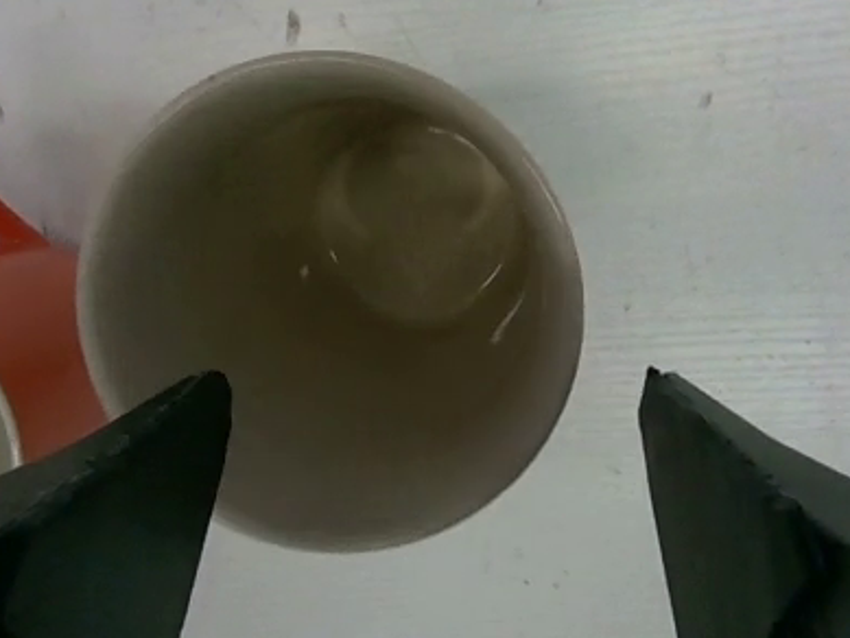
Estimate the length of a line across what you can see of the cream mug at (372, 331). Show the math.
Physical size ≈ 9.1 cm
Edge pixels: (153, 125), (521, 471)
Apparent size = √((521 − 153)² + (471 − 125)²) = 505 px
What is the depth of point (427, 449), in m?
0.197
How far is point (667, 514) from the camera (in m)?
0.134
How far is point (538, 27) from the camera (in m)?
0.269
